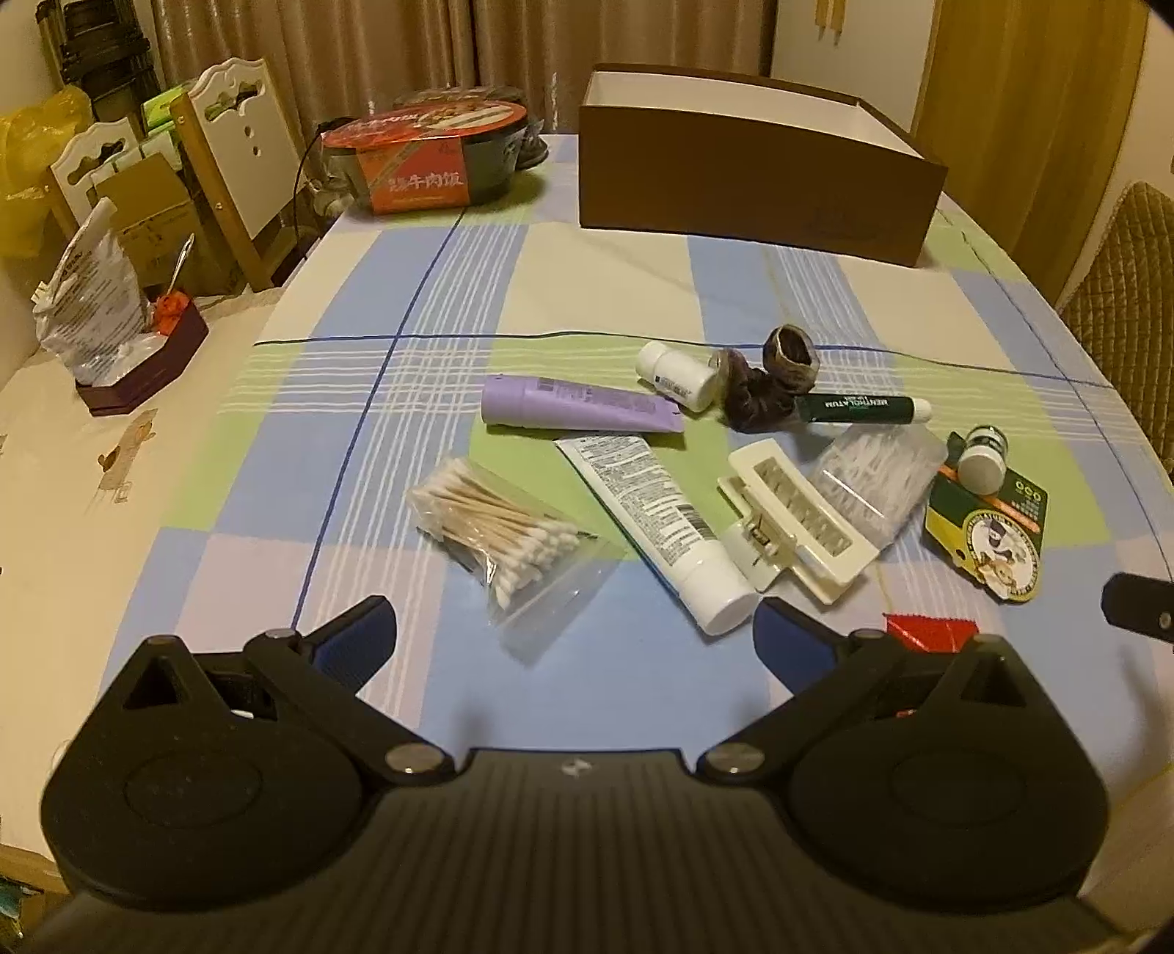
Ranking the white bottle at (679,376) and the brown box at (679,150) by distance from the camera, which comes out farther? The brown box
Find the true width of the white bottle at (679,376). About 2.8 centimetres
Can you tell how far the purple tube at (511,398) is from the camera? About 29.2 centimetres
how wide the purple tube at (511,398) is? About 2.5 centimetres
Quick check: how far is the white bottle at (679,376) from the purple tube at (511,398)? About 9.7 centimetres
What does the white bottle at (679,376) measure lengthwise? About 5.3 centimetres
